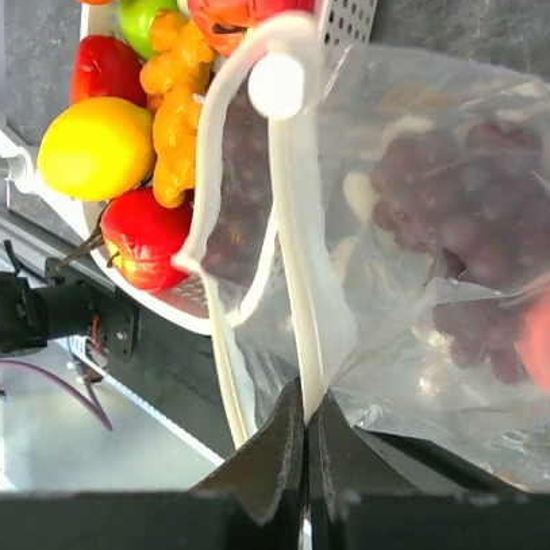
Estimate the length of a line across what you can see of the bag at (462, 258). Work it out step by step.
Physical size ≈ 24.9 cm
Opposite edges: (435, 440), (492, 66)
Size in pixels = √((492 - 435)² + (440 - 66)²) = 378 px
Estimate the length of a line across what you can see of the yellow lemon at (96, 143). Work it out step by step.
Physical size ≈ 7.1 cm
Opposite edges: (96, 97), (96, 200)
Size in pixels = 200 - 97 = 103 px
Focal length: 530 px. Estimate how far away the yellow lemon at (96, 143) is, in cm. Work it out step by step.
Depth = focal length · physical size / size in pixels = 530 · 7.1 / 103 = 36.5 cm
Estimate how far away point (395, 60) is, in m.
0.338
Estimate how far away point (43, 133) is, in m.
0.651
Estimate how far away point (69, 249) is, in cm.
66.9
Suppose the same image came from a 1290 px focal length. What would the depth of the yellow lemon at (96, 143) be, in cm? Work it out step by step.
Depth = focal length · physical size / size in pixels = 1290 · 7.1 / 103 = 88.9 cm
